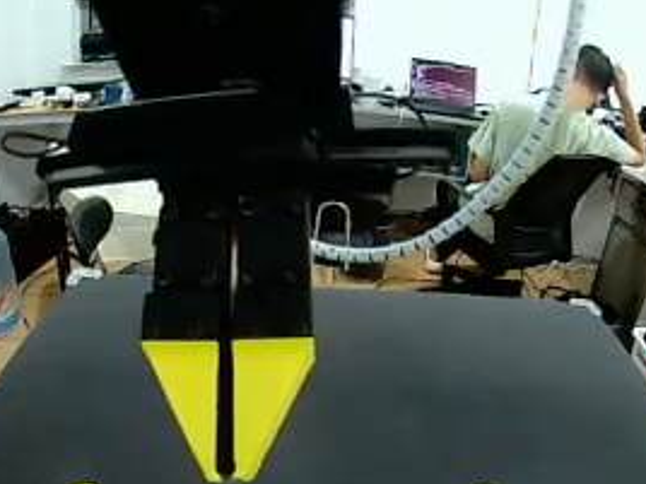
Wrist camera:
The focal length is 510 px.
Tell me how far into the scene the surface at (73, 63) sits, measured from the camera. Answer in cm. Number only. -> 290.5
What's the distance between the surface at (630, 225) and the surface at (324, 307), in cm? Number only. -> 169.4
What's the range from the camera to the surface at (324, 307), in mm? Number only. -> 576
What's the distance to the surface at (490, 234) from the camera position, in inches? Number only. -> 68.2
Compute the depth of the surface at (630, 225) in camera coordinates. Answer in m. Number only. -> 1.745
